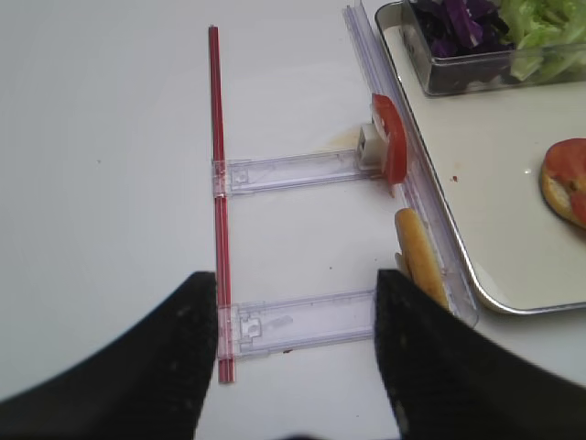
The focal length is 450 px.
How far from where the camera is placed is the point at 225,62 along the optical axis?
0.500 metres

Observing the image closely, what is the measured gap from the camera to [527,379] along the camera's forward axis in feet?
0.222

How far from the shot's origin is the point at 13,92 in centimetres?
48.4

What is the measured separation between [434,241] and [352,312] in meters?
0.092

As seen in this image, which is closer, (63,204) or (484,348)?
(484,348)

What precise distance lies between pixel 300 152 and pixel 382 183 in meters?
0.082

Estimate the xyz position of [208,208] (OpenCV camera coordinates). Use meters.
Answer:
(-0.076, 0.009, 0.393)

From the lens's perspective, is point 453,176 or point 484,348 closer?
point 484,348

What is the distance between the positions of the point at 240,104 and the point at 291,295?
215mm

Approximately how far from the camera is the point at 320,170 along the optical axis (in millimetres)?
413

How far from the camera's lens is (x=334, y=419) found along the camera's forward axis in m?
0.299

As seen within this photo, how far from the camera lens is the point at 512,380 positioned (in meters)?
0.067

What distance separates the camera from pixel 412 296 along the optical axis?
9.9 cm

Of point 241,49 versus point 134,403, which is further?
point 241,49

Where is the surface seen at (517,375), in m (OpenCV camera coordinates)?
(0.034, 0.027, 0.069)

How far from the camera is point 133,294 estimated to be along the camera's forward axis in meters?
0.352

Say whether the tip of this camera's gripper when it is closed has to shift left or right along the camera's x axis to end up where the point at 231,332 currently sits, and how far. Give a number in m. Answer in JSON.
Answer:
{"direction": "left", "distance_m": 0.048}

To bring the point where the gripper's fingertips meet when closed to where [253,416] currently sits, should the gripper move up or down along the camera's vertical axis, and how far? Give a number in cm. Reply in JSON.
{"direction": "down", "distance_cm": 11.8}

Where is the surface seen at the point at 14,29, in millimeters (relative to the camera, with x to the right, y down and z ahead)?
(-338, -204, 545)

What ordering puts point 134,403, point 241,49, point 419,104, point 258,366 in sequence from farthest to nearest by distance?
1. point 241,49
2. point 419,104
3. point 258,366
4. point 134,403

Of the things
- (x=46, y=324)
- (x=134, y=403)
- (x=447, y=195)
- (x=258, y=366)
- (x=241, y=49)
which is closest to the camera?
(x=134, y=403)

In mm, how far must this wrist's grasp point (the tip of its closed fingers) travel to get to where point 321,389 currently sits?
215

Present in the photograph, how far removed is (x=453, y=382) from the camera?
0.068 m

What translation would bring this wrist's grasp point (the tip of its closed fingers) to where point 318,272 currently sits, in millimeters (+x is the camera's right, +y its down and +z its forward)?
(18, 31, 235)

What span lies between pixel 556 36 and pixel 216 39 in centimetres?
35.5

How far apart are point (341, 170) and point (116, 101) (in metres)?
0.248
